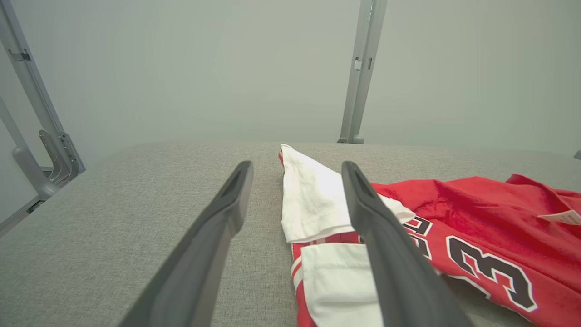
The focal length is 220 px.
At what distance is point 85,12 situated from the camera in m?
0.570

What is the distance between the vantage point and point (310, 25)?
0.607m

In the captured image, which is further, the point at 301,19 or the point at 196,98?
the point at 196,98

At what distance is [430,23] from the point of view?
2.018 ft

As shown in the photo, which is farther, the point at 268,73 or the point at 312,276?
the point at 268,73

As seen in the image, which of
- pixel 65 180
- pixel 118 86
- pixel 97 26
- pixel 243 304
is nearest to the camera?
pixel 243 304

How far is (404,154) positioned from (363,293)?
0.332 meters

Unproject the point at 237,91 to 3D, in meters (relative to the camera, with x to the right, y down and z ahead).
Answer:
(-0.165, -0.202, 0.693)

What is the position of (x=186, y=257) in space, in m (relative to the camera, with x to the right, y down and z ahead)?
(-0.029, 0.028, 0.061)

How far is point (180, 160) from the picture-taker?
1.232ft

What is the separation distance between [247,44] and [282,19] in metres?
0.118

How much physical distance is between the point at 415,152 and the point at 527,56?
629mm

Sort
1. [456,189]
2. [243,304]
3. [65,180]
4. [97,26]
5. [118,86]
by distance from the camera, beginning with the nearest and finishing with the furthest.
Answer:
[243,304], [456,189], [97,26], [118,86], [65,180]

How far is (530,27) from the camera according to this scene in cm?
61.7

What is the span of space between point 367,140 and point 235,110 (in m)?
0.471

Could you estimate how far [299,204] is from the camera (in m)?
0.231

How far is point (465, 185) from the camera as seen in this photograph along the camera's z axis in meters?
0.265

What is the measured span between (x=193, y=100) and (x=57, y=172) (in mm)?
625

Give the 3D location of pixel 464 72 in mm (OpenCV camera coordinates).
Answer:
(547, -265, 683)

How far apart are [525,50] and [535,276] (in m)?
0.816

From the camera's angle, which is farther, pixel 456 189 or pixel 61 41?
pixel 61 41

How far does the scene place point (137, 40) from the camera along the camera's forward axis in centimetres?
61.1

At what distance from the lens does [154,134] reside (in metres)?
0.758
